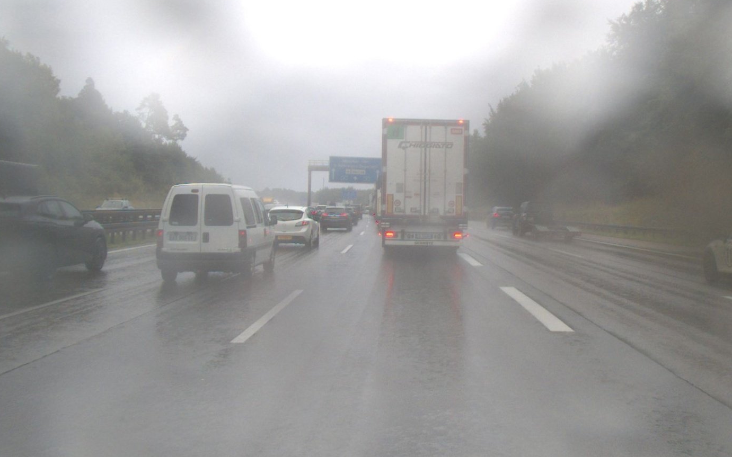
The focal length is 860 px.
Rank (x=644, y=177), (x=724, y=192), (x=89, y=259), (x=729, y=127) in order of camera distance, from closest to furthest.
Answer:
(x=89, y=259)
(x=724, y=192)
(x=729, y=127)
(x=644, y=177)

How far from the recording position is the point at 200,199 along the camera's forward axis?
16546mm

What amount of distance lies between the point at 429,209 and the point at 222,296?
33.0 feet

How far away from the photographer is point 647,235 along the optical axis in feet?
157

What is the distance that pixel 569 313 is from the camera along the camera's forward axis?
38.3 feet

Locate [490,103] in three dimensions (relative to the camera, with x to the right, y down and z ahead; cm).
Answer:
(364, -350, 2487)

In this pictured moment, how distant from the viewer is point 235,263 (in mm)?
16445

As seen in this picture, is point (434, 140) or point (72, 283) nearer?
point (72, 283)

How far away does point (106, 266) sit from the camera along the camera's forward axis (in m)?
16.4

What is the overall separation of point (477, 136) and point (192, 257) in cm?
1125

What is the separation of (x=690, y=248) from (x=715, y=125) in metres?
15.4

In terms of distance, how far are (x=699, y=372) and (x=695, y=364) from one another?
1.20ft

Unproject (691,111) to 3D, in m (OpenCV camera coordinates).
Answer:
(21.14, -7.22, 54.00)

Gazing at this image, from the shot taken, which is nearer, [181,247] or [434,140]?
[181,247]

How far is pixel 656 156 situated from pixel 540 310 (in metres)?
56.8

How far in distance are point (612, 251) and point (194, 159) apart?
26687mm

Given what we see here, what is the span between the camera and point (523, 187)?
24.9m

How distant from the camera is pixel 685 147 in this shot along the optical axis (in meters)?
64.5

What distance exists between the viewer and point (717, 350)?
29.8 feet

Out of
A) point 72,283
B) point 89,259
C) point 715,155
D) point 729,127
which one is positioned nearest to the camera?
point 72,283

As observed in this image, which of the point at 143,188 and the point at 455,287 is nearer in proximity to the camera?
the point at 143,188

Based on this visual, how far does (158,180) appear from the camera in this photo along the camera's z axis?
16.5 meters

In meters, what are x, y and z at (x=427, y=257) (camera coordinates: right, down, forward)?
(1.82, 0.81, 25.24)
